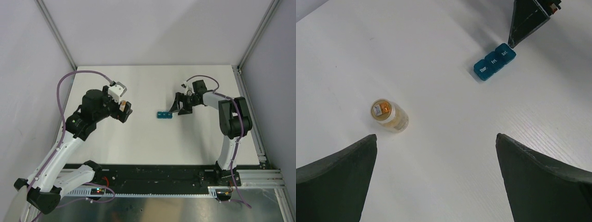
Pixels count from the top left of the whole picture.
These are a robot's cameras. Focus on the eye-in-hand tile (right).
foreground pick, the table at pixel x=427, y=41 vs the point at x=538, y=6 = point at x=538, y=6
the point at x=540, y=37 depth estimate (m) = 0.451
the point at x=493, y=211 observed depth (m) = 0.367
farthest of the point at x=575, y=45 and the point at x=492, y=215 = point at x=575, y=45
the point at x=347, y=144 z-depth (m) = 0.420
the point at x=474, y=103 observed depth (m) = 0.422
